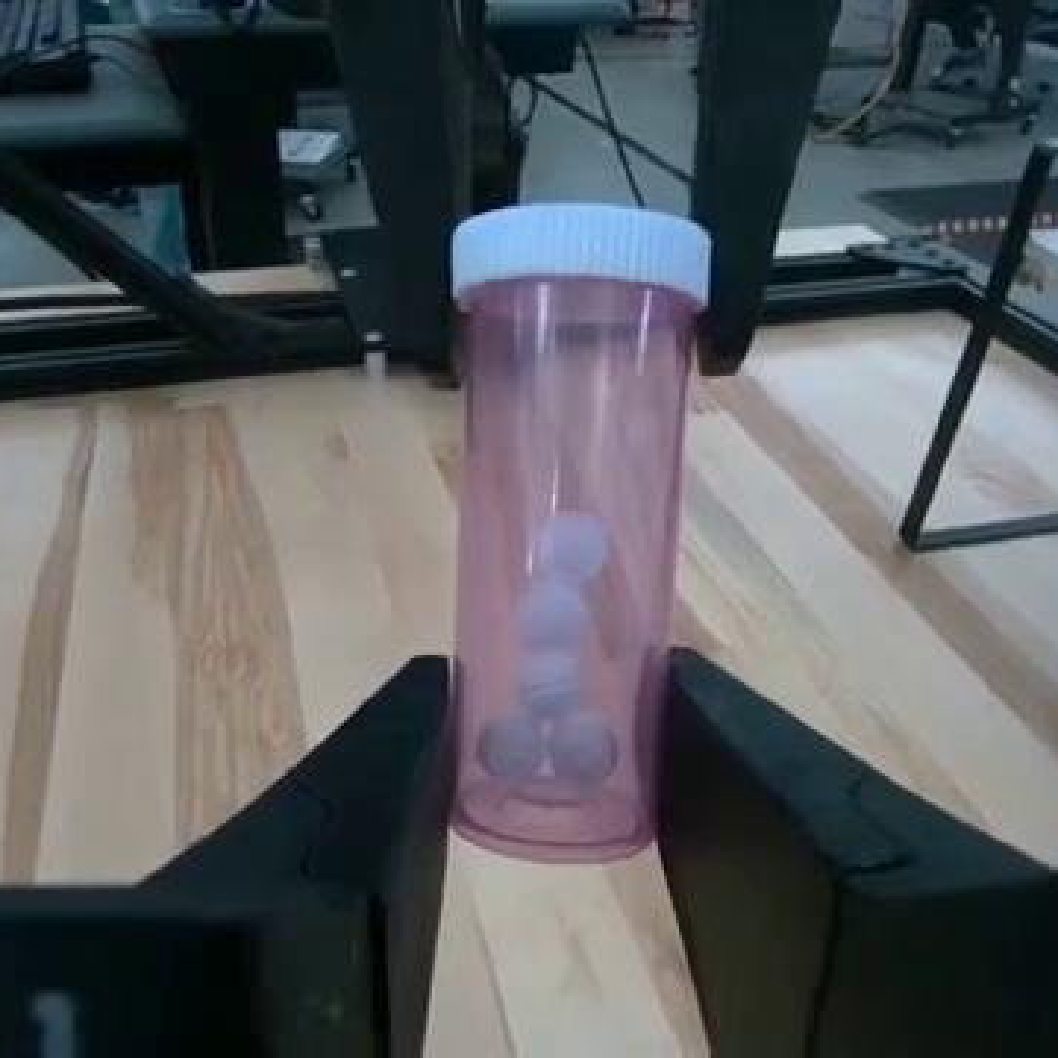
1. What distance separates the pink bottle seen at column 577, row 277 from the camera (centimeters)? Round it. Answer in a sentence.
From where the picture was taken, the pink bottle seen at column 577, row 277 is about 9 cm away.
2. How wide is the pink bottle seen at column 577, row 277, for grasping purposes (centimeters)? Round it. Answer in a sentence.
The breadth of the pink bottle seen at column 577, row 277 is about 2 cm.
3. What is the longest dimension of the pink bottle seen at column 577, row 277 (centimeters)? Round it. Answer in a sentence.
The maximum extent of the pink bottle seen at column 577, row 277 is roughly 6 cm.
